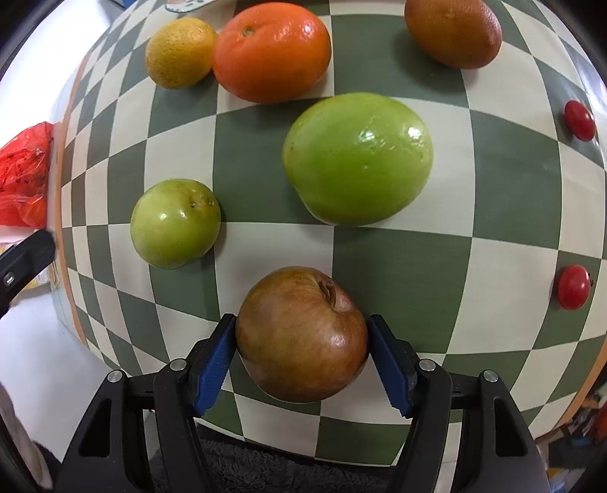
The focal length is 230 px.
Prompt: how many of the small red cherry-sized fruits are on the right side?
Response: There are two small red ones on the right side.

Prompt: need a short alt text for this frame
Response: A two-fingered gripper around a brown round fruit on a green and white checkered surface, with other fruits nearby.

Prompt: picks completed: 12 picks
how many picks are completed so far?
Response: 12 picks are completed so far.

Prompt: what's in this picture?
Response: A wrist-camera view of a black gripper with blue pads around a brownish round fruit, with green, orange, yellow and small red fruits spread on a checkered tabletop.

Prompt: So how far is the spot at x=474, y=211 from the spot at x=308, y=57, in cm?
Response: They're about 11.9 cm apart.

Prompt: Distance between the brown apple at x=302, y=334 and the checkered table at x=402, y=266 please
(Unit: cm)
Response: Around 7.3 cm, point to point.

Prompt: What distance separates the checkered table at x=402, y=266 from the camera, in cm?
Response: Somewhere near 12.4 cm.

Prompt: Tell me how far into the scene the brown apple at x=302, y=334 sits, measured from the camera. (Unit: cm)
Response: Roughly 8.6 cm from the viewpoint.

